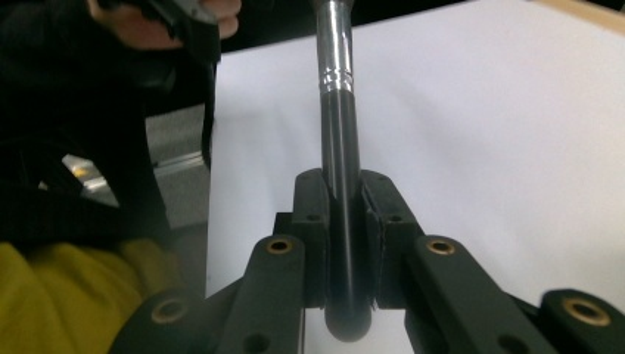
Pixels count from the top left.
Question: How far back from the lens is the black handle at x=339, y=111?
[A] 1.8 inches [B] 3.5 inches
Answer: [B] 3.5 inches

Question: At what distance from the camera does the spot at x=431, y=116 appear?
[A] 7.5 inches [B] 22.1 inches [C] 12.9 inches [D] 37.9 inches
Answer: [C] 12.9 inches

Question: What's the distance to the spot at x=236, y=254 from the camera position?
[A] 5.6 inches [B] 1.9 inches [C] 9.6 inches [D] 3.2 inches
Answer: [C] 9.6 inches

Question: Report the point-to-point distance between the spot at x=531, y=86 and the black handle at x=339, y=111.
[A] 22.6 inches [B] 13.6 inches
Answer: [B] 13.6 inches

